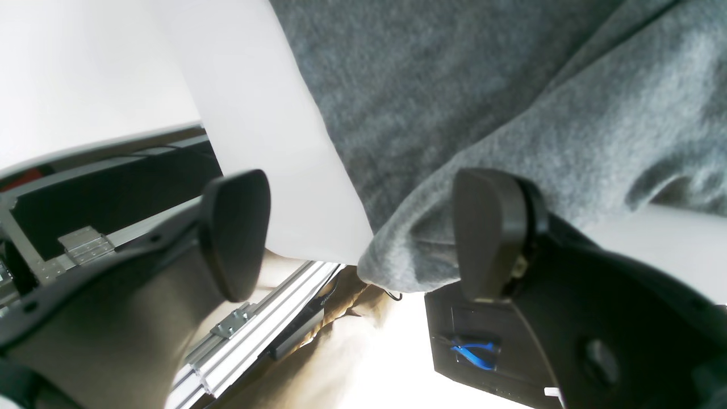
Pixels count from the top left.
What is the depth value of the point at 174,262? Use a full sentence. Answer: The point at 174,262 is at a depth of 70 mm.
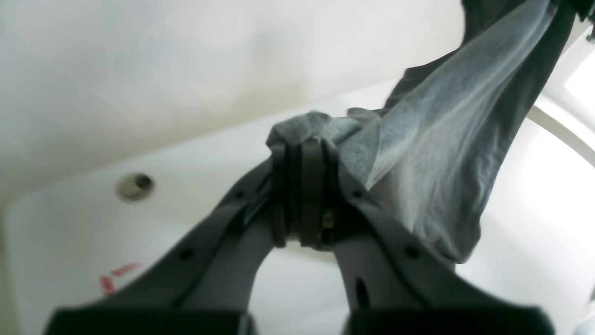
What is the depth value of the point at 534,192? Use a full sentence. Answer: The point at 534,192 is at a depth of 555 mm.
